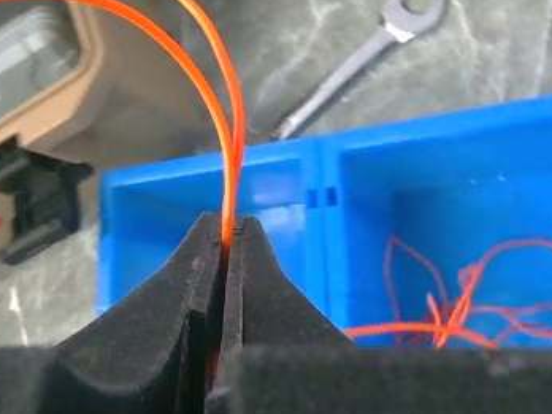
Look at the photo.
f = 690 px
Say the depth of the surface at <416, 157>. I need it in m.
around 0.398 meters
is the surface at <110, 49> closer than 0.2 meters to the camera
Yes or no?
no
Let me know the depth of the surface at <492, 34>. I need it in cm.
around 47.5 centimeters
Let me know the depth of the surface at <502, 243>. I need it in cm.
around 44.5 centimeters
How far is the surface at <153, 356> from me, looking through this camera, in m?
around 0.074 meters
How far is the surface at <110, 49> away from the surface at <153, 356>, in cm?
around 34.8 centimeters
